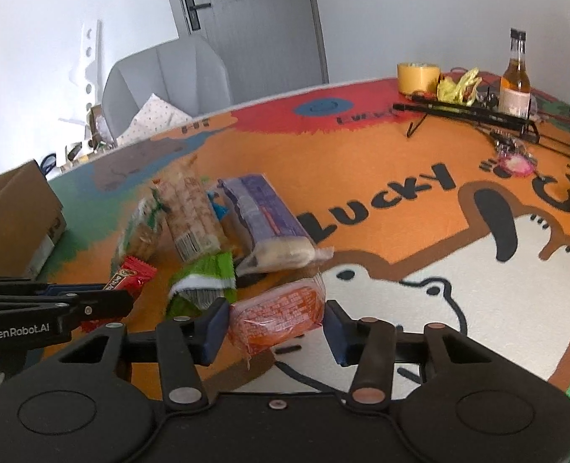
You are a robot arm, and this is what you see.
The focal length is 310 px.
[request] which is deeper the orange snack packet at (277, 316) or the spot at (30, 140)
Options: the spot at (30, 140) | the orange snack packet at (277, 316)
[reply] the spot at (30, 140)
[request] Estimate the true distance between the orange snack packet at (277, 316) and the spot at (55, 182).
Options: 9.2 in | 5.8 in | 22.7 in | 14.4 in
[reply] 22.7 in
[request] In this picture, how far from the camera is the spot at (258, 65)?
Options: 70.7 in | 131.6 in
[reply] 70.7 in
